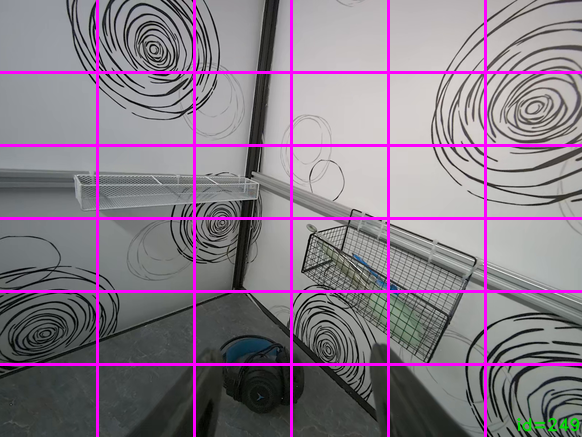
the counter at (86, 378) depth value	547 millimeters
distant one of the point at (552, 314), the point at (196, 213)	the point at (196, 213)
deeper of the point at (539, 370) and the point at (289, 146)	the point at (289, 146)
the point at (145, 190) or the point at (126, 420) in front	the point at (126, 420)
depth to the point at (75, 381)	537 millimeters
